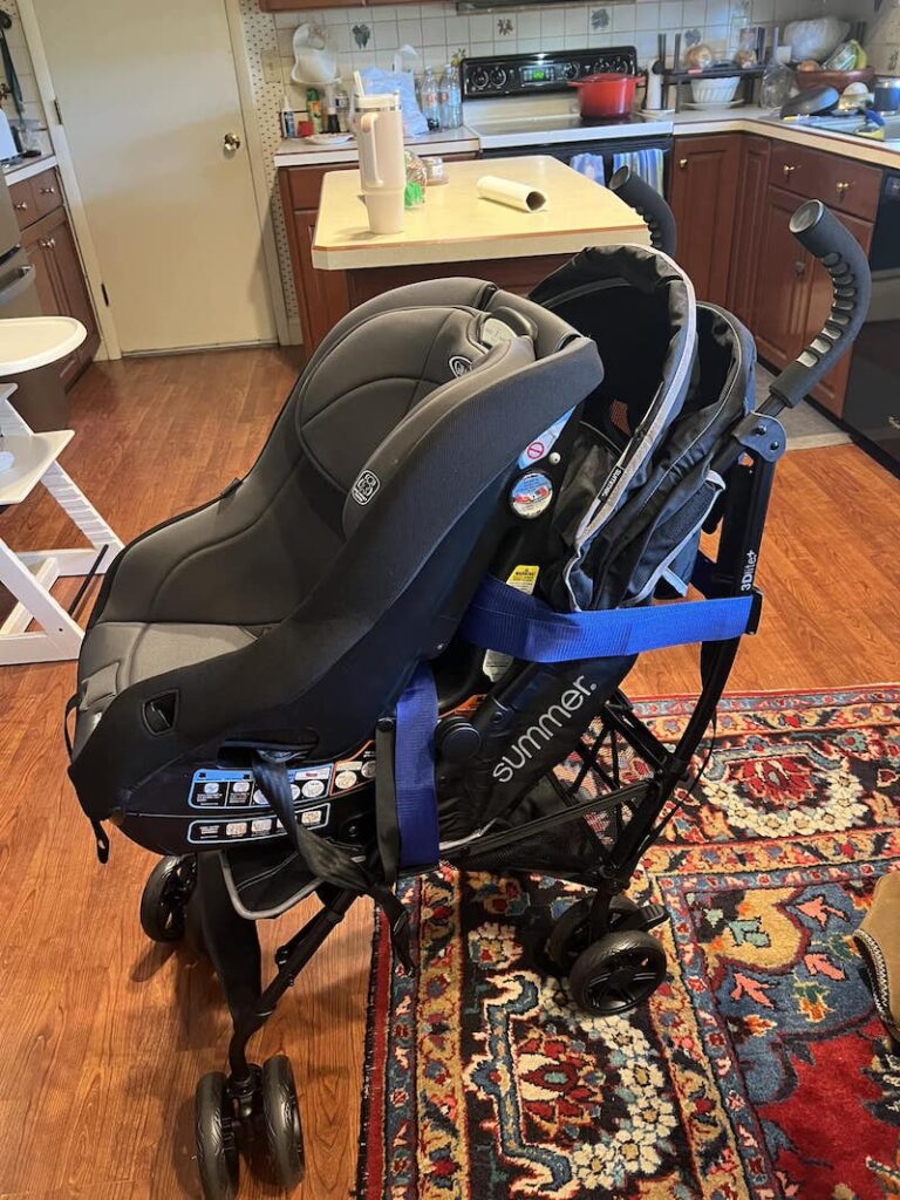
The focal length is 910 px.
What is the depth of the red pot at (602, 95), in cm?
384.8
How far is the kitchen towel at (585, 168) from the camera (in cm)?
361.1
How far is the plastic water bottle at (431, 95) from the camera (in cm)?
404.7
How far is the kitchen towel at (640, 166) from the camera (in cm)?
369.1
